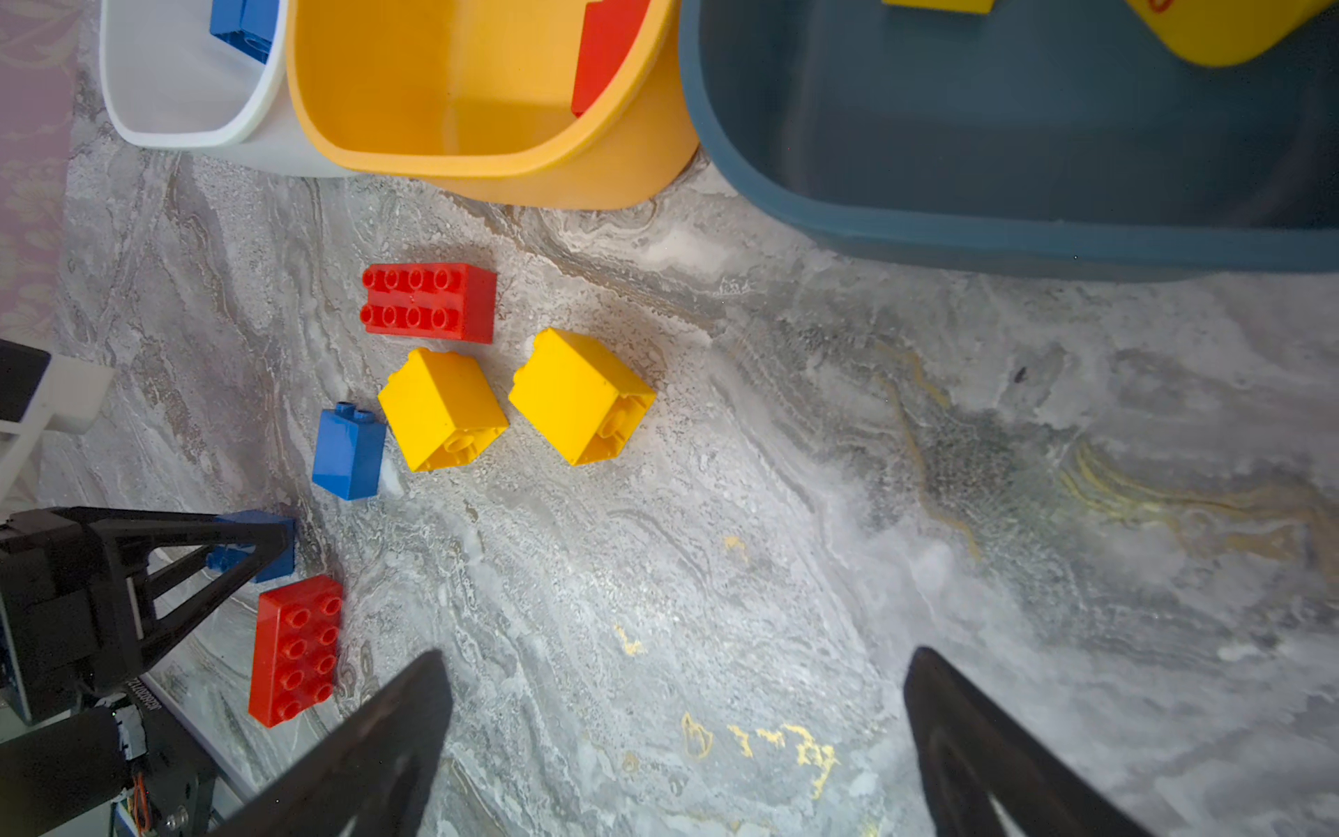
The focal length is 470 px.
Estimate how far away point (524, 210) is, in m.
0.217
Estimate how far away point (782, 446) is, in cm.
17.1
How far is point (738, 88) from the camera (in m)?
0.130
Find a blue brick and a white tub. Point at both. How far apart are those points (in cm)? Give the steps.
Blue brick: at (351, 437), depth ≈ 24.2 cm
White tub: at (192, 97), depth ≈ 26.4 cm
Gap in the image plane ≈ 20.6 cm
Depth gap = 26.4 - 24.2 = 2.2 cm
Total distance = sqrt(gap in the image plane^2 + depth gap^2) = sqrt(20.6^2 + 2.2^2) = 20.7 cm
